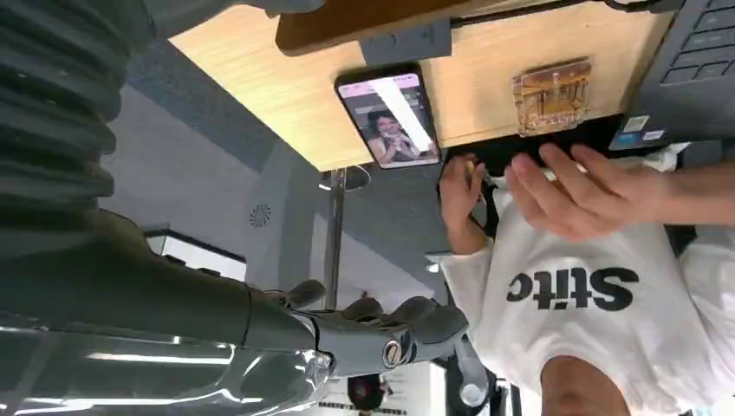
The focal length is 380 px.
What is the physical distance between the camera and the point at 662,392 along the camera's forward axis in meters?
0.557

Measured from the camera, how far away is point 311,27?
133 millimetres
